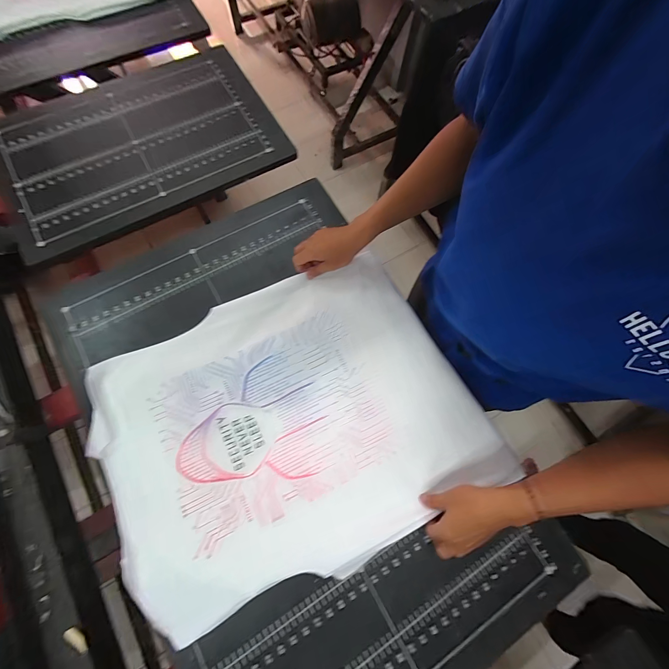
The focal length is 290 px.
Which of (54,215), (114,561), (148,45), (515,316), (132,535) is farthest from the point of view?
(148,45)

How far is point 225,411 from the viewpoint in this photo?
19.67 inches

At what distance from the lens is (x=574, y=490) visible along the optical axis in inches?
14.00

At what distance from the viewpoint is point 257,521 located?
453 mm

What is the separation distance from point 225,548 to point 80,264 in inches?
26.02

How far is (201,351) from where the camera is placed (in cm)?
52.0

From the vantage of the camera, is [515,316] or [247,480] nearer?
[515,316]

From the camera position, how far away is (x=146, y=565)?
1.374 feet

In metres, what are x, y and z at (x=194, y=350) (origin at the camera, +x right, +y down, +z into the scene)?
(-0.249, 0.029, 0.520)

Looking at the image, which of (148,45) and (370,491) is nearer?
(370,491)

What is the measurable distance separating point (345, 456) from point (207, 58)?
3.339 feet

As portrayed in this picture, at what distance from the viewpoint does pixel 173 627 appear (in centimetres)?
40.1

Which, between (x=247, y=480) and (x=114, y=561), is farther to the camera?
(x=114, y=561)

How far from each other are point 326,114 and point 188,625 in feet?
7.140

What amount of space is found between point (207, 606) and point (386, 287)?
1.915ft

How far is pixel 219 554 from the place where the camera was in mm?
433

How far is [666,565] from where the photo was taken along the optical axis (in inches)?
30.86

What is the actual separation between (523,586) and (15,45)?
1.632 m

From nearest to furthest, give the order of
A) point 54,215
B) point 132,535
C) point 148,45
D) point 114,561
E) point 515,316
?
1. point 515,316
2. point 132,535
3. point 114,561
4. point 54,215
5. point 148,45

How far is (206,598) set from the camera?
0.416 m

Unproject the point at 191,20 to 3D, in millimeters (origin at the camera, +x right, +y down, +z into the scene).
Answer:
(-393, -864, 804)

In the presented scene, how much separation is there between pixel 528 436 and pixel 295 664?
1451 millimetres

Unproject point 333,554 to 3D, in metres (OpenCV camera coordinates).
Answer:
(-0.002, 0.326, 0.433)
